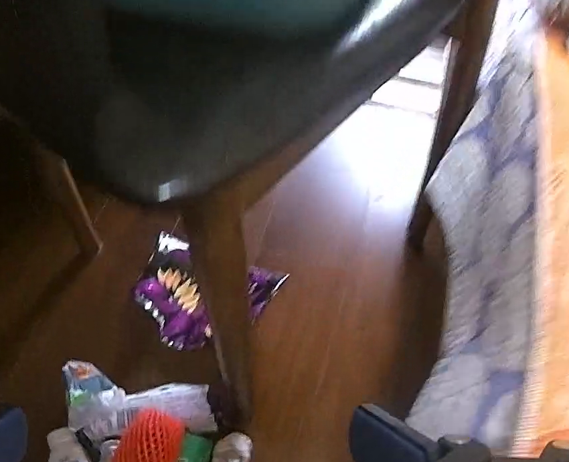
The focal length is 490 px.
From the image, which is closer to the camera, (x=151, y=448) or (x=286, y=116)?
(x=286, y=116)

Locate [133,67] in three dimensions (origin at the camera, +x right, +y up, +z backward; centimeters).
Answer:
(-9.0, 10.5, -28.9)

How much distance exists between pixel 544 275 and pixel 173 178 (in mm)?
207

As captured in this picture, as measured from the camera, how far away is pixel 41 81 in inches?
11.73

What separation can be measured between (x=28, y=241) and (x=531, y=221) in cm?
76.0

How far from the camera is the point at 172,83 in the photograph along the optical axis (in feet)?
0.904

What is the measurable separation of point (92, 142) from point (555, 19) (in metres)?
0.389

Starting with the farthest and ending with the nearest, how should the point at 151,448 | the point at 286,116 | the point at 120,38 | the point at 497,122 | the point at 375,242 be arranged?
the point at 375,242
the point at 151,448
the point at 497,122
the point at 120,38
the point at 286,116

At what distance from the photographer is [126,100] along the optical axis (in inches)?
10.65

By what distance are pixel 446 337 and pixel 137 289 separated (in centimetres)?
42.5

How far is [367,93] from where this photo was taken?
310mm

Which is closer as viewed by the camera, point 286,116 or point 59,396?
point 286,116

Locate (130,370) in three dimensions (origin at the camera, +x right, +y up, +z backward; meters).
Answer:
(-0.206, -0.189, -0.631)

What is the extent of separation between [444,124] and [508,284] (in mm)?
299

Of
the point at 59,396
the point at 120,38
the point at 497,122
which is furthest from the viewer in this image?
the point at 59,396

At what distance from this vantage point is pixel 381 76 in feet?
1.037

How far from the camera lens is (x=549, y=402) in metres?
0.205

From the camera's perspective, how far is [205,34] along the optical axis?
0.302m

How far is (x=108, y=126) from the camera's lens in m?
0.260

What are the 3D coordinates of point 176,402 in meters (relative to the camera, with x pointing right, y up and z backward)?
(-0.126, -0.204, -0.559)

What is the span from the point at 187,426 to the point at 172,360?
0.381 ft

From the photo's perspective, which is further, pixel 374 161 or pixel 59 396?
pixel 374 161

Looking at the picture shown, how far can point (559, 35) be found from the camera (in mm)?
367
